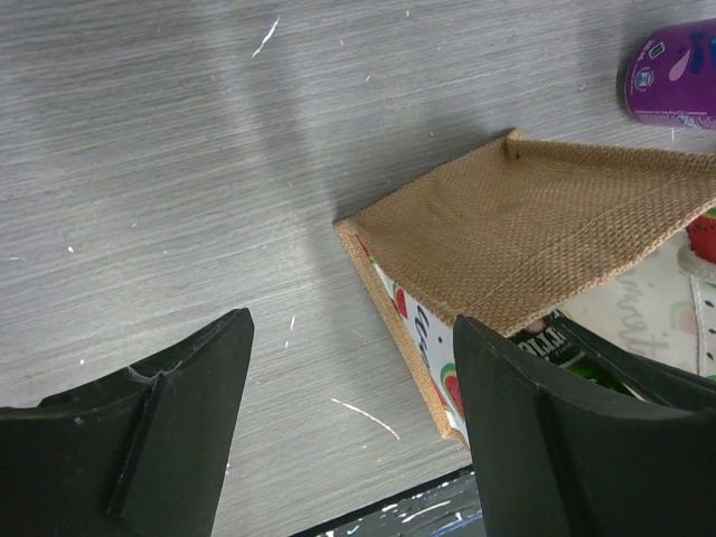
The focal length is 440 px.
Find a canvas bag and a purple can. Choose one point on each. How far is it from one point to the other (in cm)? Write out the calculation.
Canvas bag: at (520, 224), depth ≈ 20.5 cm
Purple can: at (669, 88), depth ≈ 27.2 cm
Gap across the image ≈ 15.1 cm
Depth gap = 27.2 - 20.5 = 6.7 cm
Straight-line distance = √(gap across the image² + depth gap²) = √(15.1² + 6.7²) = 16.5 cm
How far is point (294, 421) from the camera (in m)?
0.332
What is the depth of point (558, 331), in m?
0.175
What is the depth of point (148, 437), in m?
0.077
